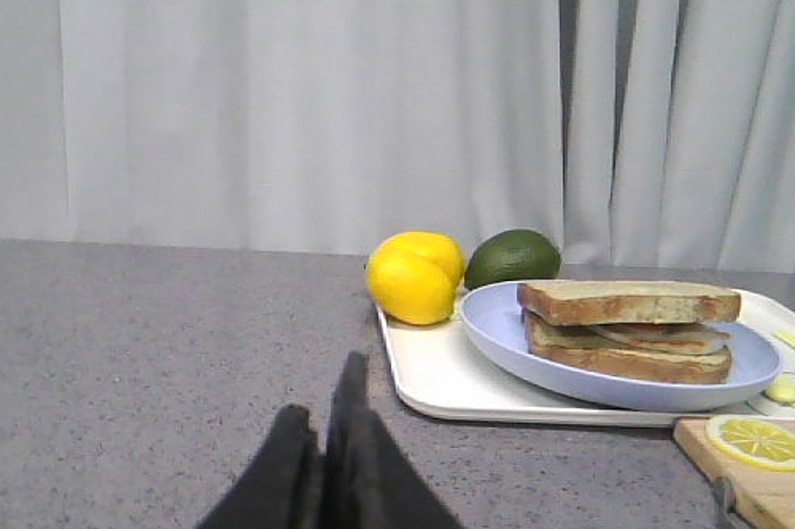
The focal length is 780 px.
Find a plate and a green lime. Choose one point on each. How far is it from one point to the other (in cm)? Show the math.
Plate: pixel (488, 310), depth: about 64.2 cm
Green lime: pixel (517, 254), depth: about 68.2 cm
Difference in the image plane: about 5.8 cm
Depth difference = 68.2 - 64.2 = 4.0 cm
Total distance = sqrt(difference in the image plane^2 + depth difference^2) = sqrt(5.8^2 + 4.0^2) = 7.0 cm
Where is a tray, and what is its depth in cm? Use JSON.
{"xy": [442, 377], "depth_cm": 56.4}
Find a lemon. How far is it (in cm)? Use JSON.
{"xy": [760, 442], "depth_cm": 47.6}
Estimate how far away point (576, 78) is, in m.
0.776
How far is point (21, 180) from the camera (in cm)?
79.2
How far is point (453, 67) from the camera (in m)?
0.777
